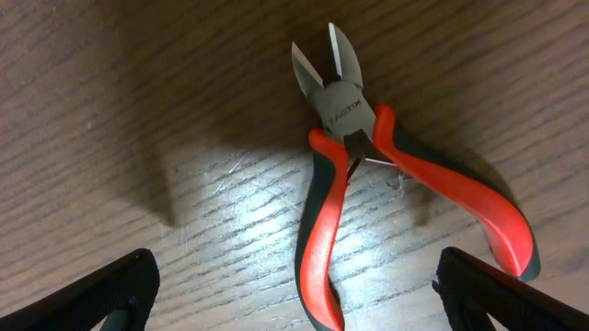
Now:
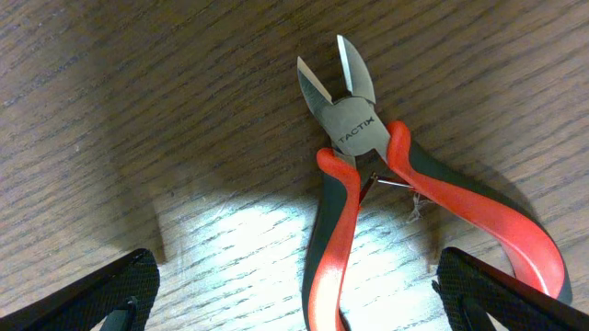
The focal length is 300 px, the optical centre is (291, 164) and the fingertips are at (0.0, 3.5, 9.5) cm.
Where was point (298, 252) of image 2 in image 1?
[292, 225]
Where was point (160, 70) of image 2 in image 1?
[166, 54]
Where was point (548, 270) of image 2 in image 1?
[520, 247]
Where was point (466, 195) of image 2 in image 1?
[445, 174]
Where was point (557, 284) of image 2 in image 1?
[526, 259]
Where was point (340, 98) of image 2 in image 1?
[331, 82]
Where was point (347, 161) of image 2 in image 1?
[336, 140]
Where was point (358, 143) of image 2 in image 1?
[347, 124]
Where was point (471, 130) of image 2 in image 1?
[453, 114]
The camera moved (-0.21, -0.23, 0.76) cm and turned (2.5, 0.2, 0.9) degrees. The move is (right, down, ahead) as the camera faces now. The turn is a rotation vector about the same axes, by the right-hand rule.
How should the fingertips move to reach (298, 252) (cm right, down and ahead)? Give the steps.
In image 1: (292, 225)
Lens distortion: small
Without the rotation = (292, 225) rotated by (-2.5, -0.2, -0.9) degrees = (292, 239)
Shift in y = 239 − 252 = -13 px
Pixels from centre = 239 − 164 = 75 px
Depth = (focal length × move down − pixels from centre × move ahead) / shift = (300 × (-0.23) − 75 × 0.76) / (-13) = (-69 − 57) / (-13) = -126 / (-13) = 9.7 cm
Right of the camera = (x − centre x) × depth / focal length = (298 − 291) × 9.7 / 300 = 0.2 cm
Down from the camera = (y − centre y) × depth / focal length = (252 − 164) × 9.7 / 300 = 2.8 cm
Offset = (right, down, depth) − fingertips = (0.2, 2.8, 9.7) − (0.0, 3.5, 9.5) = (0.2, -0.7, 0.2) cm
If I closed now, would that point be between the fingertips? yes
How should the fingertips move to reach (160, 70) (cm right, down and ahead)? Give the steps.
In image 1: (166, 54)
Lens distortion: small
Without the rotation = (166, 54) rotated by (-2.5, -0.2, -0.9) degrees = (165, 70)
Shift in x = 165 − 160 = 5 px, too small to triangulate
Depth ≈ 8.1 cm
Right of the camera = (x − centre x) × depth / focal length = (160 − 291) × 8.1 / 300 = -3.5 cm
Down from the camera = (y − centre y) × depth / focal length = (70 − 164) × 8.1 / 300 = -2.5 cm
Offset = (right, down, depth) − fingertips = (-3.5, -2.5, 8.1) − (0.0, 3.5, 9.5) = (-3.5, -6.0, -1.4) cm
If I closed now, would that point be between the fingertips? no
